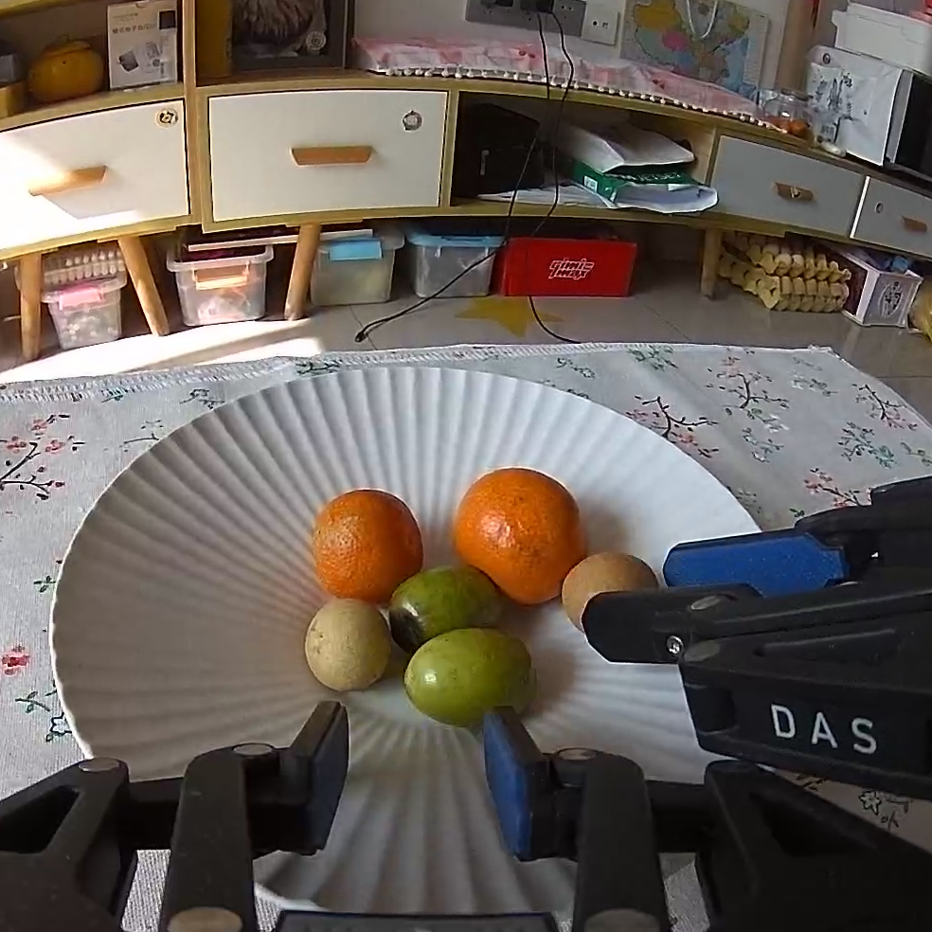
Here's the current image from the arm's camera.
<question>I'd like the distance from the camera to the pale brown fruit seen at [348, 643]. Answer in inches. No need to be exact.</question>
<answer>8 in</answer>
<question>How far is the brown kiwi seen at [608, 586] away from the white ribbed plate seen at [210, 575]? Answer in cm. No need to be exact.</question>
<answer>12 cm</answer>
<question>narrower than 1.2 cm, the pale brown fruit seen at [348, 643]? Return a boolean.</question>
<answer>False</answer>
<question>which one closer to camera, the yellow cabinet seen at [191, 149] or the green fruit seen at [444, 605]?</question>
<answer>The green fruit</answer>
